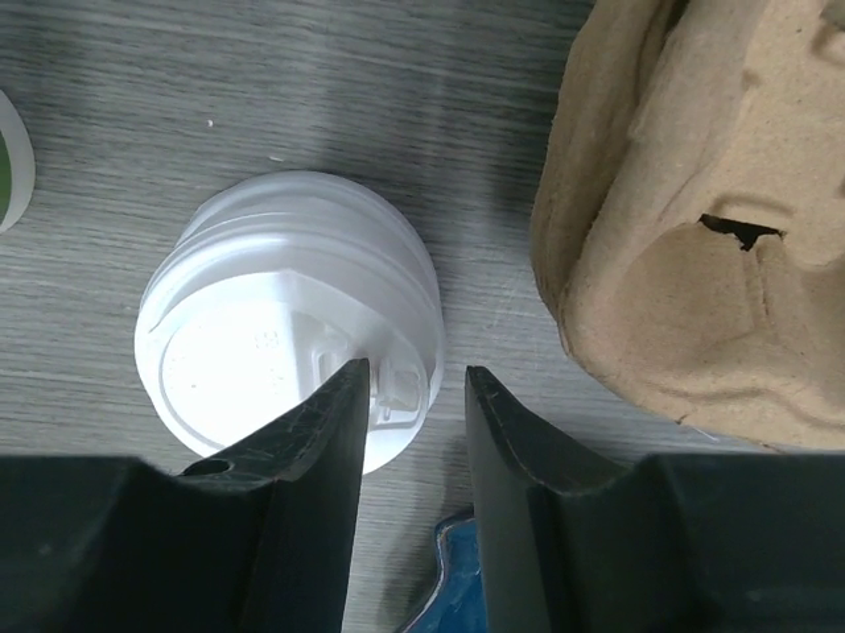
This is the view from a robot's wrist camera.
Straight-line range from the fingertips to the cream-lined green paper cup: 13.3 centimeters.
